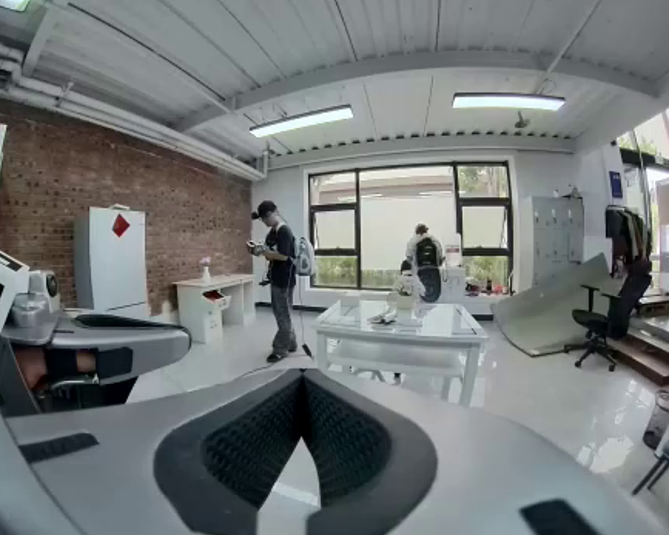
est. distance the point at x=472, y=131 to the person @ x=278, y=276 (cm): 354
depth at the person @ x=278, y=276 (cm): 211
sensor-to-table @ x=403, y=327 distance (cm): 106
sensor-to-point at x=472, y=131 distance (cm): 303
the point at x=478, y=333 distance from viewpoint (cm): 92
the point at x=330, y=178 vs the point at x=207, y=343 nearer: point at x=207, y=343
